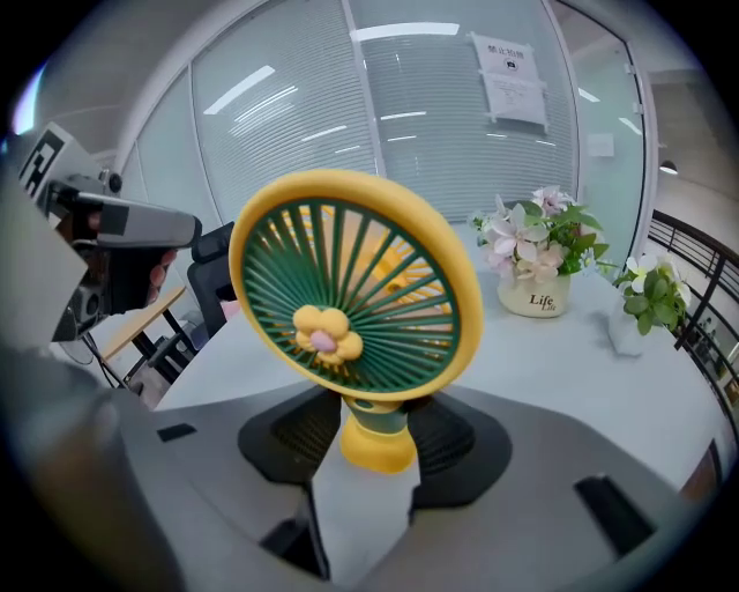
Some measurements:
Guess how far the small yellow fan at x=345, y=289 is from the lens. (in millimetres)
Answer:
59 millimetres.
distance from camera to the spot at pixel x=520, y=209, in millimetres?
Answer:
159 millimetres.
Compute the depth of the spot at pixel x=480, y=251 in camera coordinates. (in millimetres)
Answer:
469 millimetres.
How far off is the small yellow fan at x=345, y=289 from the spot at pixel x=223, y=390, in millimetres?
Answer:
330 millimetres.
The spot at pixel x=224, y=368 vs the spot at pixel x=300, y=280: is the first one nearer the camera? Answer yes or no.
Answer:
No.
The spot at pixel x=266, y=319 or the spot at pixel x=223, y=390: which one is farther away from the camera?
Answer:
The spot at pixel x=223, y=390.
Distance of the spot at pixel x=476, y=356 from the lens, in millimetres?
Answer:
204 millimetres.
